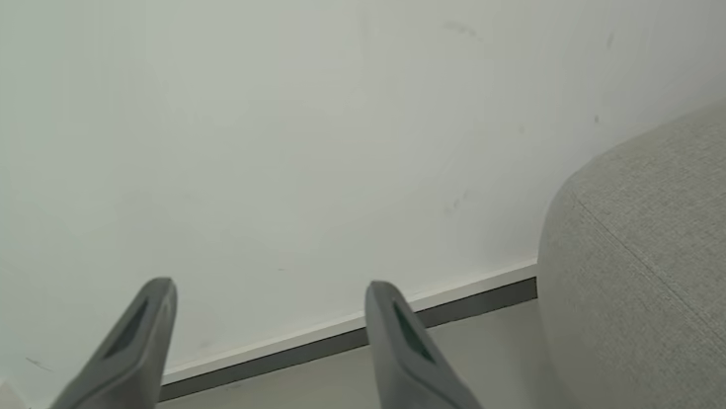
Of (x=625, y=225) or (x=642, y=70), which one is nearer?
(x=625, y=225)

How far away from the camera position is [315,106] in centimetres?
65.0

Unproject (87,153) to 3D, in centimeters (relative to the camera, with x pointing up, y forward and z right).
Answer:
(7.7, 65.3, -39.5)

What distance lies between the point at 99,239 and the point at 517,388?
65.3cm

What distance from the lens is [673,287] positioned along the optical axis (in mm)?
314

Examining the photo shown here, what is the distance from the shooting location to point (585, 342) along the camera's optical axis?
1.280 ft

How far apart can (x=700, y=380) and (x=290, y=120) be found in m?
0.515

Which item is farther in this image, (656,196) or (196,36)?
(196,36)

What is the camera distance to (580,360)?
1.367 ft

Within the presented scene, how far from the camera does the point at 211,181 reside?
684mm

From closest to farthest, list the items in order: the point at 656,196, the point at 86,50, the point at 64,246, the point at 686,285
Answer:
the point at 686,285
the point at 656,196
the point at 86,50
the point at 64,246

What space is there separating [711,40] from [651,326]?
18.97 inches

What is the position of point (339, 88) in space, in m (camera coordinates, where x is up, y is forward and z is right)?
(0.147, 0.643, -0.033)

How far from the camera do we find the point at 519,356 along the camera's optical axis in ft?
2.327

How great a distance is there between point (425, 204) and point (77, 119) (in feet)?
1.654

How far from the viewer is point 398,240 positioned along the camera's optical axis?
74.3 centimetres

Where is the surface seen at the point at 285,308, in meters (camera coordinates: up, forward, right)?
(-0.173, 0.785, -0.128)

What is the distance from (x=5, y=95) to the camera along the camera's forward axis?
2.005 feet

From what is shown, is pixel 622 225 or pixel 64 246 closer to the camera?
pixel 622 225

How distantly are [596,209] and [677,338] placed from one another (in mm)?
131

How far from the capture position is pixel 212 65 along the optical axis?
2.032 ft

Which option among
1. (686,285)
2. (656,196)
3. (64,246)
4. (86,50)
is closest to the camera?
(686,285)

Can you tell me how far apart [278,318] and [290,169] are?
26.9 centimetres
